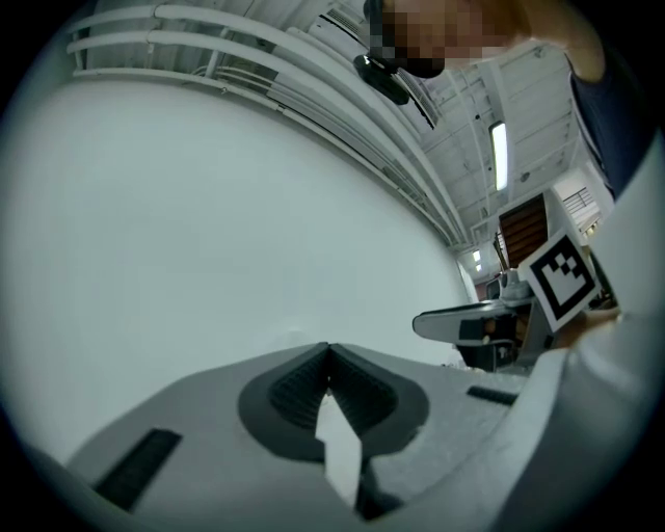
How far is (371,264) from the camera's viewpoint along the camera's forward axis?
2.683ft

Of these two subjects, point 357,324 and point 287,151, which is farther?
point 287,151

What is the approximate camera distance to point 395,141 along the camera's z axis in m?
1.121

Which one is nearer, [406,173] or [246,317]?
[246,317]

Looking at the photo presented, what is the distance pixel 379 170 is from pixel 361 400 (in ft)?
5.433

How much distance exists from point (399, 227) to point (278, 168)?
1108mm

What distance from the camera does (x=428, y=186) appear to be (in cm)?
158.9

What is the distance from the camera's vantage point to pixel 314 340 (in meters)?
0.466

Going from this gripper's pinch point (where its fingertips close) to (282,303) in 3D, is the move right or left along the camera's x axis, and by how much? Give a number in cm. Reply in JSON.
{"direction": "left", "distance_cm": 15.9}

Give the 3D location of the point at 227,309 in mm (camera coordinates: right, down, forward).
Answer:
(-268, 109, 348)

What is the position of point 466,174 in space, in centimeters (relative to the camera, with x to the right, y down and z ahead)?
(185.4, -129.0, 160.0)

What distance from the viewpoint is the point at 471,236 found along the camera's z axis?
2924 millimetres

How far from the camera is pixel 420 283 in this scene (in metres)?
1.184

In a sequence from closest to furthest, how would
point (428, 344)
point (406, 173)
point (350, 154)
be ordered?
point (428, 344) < point (350, 154) < point (406, 173)

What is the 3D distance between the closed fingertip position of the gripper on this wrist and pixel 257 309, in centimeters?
36.3

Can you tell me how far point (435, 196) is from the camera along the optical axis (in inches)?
72.17

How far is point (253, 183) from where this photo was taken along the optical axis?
52.9 cm

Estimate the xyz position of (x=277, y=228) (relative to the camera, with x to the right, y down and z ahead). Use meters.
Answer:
(-0.195, -0.137, 0.534)

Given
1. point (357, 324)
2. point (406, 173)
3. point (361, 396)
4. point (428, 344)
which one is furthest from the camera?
point (406, 173)

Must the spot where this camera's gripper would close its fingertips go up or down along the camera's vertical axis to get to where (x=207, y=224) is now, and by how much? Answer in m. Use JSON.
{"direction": "up", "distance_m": 0.175}

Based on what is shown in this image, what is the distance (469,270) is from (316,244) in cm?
614.3

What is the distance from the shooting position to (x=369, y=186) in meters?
1.259

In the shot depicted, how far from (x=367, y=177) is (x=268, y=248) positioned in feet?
4.171

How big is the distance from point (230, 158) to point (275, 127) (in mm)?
519

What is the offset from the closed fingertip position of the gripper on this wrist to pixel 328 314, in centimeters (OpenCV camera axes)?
(-2.1, 11.6, 42.8)

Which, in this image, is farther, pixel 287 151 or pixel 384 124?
pixel 384 124

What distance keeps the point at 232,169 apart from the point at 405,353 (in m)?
1.179
